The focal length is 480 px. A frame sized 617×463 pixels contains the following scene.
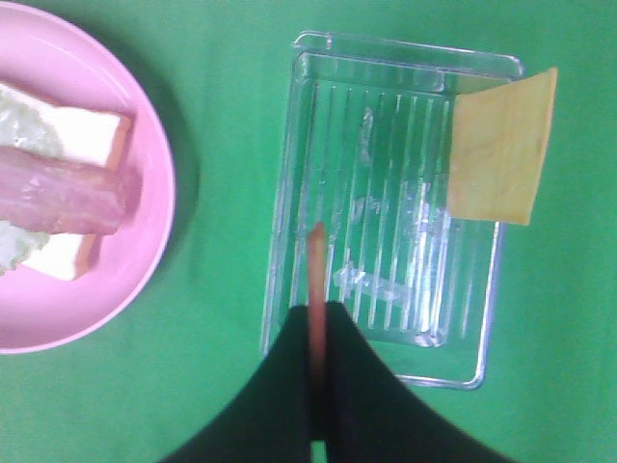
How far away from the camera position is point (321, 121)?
31.9cm

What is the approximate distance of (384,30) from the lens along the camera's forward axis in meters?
0.32

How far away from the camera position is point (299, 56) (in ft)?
0.91

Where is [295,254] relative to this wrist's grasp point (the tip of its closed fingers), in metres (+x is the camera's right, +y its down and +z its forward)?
(-0.009, -0.004, 0.205)

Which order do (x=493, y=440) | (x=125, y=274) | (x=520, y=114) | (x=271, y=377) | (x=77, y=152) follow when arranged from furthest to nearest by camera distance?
(x=493, y=440) → (x=125, y=274) → (x=77, y=152) → (x=520, y=114) → (x=271, y=377)

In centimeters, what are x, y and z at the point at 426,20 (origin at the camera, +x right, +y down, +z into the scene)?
(7.7, -12.6, 31.8)

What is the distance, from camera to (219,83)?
31.4cm

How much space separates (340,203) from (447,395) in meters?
0.16

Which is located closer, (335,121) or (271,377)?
(271,377)

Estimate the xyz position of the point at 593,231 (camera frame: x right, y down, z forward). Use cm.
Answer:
(19.6, 1.2, 33.6)

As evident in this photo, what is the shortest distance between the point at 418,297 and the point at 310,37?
0.18 metres

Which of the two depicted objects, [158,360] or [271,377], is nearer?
[271,377]

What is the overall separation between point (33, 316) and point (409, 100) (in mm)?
280

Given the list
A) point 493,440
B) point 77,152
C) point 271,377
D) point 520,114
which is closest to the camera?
point 271,377

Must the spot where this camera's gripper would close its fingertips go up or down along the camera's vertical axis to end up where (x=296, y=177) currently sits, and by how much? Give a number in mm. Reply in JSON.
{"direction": "up", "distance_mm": 56}

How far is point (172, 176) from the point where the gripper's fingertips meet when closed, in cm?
19.3

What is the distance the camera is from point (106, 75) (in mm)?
298

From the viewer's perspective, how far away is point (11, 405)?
32.7 centimetres

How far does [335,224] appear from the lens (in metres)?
0.33

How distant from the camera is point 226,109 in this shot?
0.32m

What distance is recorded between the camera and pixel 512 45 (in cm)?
32.3

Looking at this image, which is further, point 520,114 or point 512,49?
point 512,49

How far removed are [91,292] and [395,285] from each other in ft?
0.66

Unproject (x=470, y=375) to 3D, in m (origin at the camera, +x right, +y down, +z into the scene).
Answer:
(0.114, 0.113, 0.340)

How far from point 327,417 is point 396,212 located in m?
0.24

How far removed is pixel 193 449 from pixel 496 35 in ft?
1.08

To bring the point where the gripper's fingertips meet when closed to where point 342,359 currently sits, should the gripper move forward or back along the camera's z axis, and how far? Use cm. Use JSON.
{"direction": "back", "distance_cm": 3.1}
